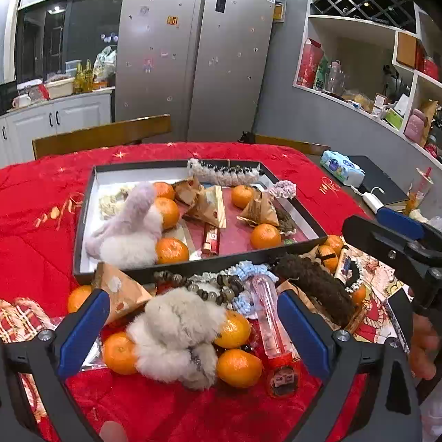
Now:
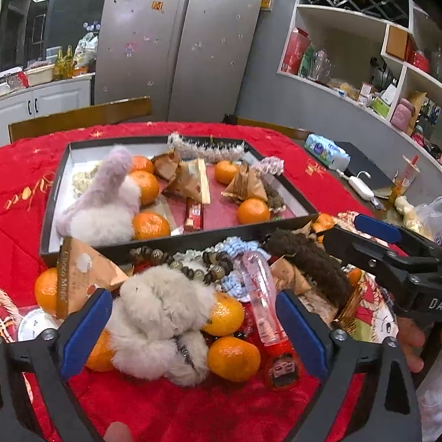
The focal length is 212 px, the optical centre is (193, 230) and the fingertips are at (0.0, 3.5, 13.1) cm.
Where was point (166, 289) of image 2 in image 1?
[184, 308]
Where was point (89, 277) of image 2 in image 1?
[118, 296]
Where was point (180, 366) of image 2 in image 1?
[192, 373]
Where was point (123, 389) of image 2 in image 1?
[142, 390]
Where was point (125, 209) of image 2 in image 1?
[149, 236]
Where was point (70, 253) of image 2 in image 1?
[102, 276]
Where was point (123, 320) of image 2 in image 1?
[147, 333]
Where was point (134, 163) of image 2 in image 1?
[157, 190]
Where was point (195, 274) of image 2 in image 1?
[209, 295]
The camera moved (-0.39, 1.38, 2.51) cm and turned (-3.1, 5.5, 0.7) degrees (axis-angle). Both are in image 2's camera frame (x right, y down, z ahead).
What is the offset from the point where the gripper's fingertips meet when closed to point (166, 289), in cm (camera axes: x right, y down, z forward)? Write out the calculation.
Same point in image 1: (184, 308)
Lens distortion: small
With the camera's turn undone = (184, 308) rotated by (3.1, -5.5, -0.7) degrees = (165, 296)
Parallax in y = 296 - 289 = 7 px, too small to triangulate
Depth by eye ~ 12.5 cm
Right of the camera = (x - centre x) * depth / focal length = (166 - 193) * 12.5 / 212 = -1.6 cm
Down from the camera = (y - centre y) * depth / focal length = (289 - 230) * 12.5 / 212 = 3.5 cm
From the fingertips = (right, down, depth) - fingertips = (-1.6, 3.5, 12.5) - (0.0, 3.5, 13.1) = (-1.6, 0.0, -0.6) cm
Would the fingertips close on that exact spot? yes
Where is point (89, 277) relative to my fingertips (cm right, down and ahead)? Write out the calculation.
Same point in image 1: (118, 296)
Lens distortion: too large to triangulate
Depth by eye ~ 13.0 cm
Right of the camera ~ -7.1 cm
Down from the camera ~ 3.2 cm
From the fingertips = (right, down, depth) - fingertips = (-7.1, 3.2, 13.0) - (0.0, 3.5, 13.1) = (-7.1, -0.3, -0.1) cm
Would the fingertips close on that exact spot? no
